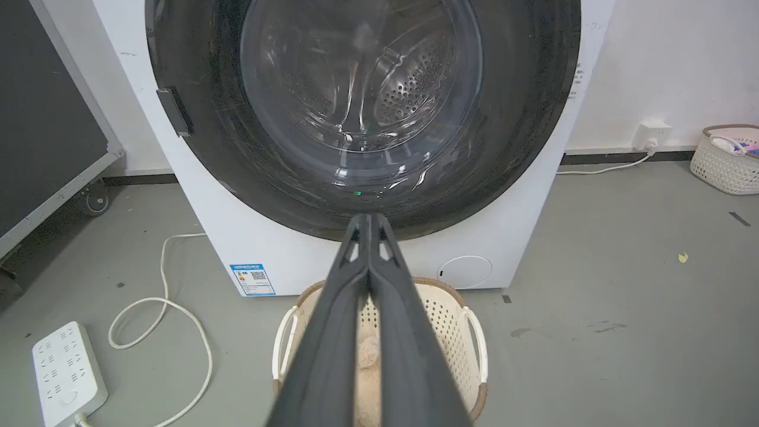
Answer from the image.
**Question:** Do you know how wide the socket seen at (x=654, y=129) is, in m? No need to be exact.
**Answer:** Looks like 0.11 m.

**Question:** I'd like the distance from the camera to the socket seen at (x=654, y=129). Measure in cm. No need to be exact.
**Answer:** I'd say 94 cm.

